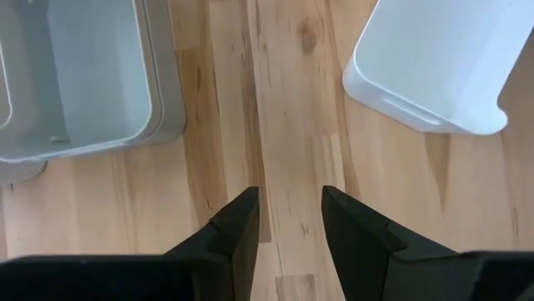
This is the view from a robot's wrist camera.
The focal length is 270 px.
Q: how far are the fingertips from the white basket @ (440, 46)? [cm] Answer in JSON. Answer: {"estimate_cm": 29.9}
